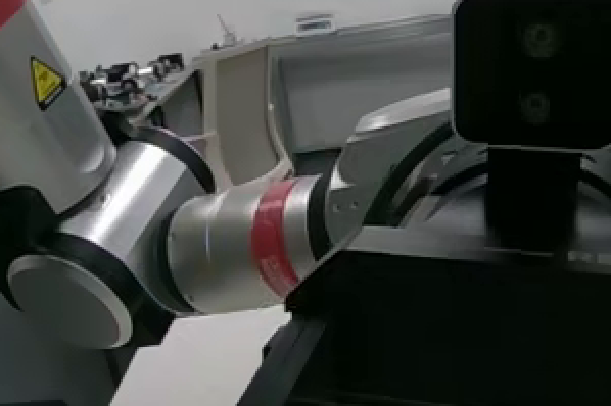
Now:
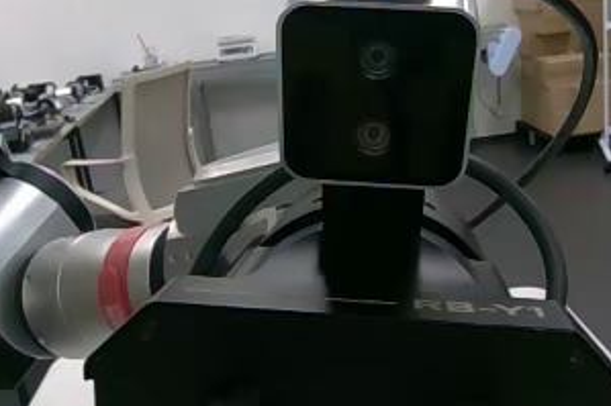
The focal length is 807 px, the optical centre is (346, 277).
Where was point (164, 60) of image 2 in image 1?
[242, 37]
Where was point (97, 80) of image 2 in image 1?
[177, 59]
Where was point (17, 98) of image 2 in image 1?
[101, 79]
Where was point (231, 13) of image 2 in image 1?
out of view
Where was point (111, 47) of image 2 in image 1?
[191, 26]
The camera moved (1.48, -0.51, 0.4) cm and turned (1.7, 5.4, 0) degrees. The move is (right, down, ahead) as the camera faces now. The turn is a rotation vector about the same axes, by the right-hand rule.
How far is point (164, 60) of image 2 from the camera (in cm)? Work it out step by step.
In image 1: (242, 37)
Lens distortion: small
Corrected for the turn = (242, 37) rotated by (-1.7, -5.4, 0) degrees = (165, 59)
Shift in x = 165 - 164 = 1 px, too small to triangulate
Depth by eye ~ 457.6 cm
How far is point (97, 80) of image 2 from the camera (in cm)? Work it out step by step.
In image 1: (177, 59)
Lens distortion: small
Corrected for the turn = (177, 59) rotated by (-1.7, -5.4, 0) degrees = (97, 79)
Shift in y = 79 - 80 = -1 px, too small to triangulate
Depth by eye ~ 440.6 cm
